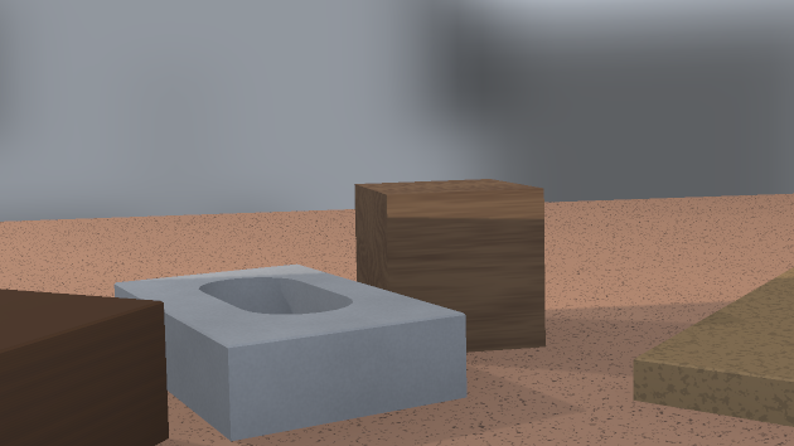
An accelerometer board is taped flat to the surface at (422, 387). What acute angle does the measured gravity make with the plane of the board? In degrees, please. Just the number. 0
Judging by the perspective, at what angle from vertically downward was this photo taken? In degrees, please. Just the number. 84
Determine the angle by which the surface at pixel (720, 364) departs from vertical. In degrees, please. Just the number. 88
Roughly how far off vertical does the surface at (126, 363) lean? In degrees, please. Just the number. 0
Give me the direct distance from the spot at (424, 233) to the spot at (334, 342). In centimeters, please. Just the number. 6.7
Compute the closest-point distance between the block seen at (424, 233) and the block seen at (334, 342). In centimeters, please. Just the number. 0.4
